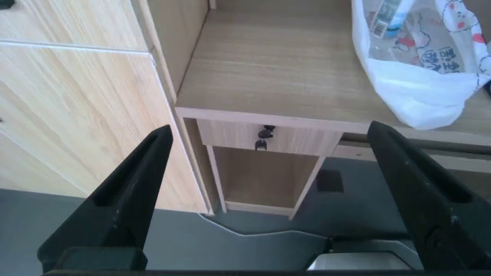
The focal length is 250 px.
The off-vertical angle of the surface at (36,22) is 1 degree.
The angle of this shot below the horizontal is 55 degrees.
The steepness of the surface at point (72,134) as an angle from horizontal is 89 degrees.
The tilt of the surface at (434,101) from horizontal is 65 degrees.
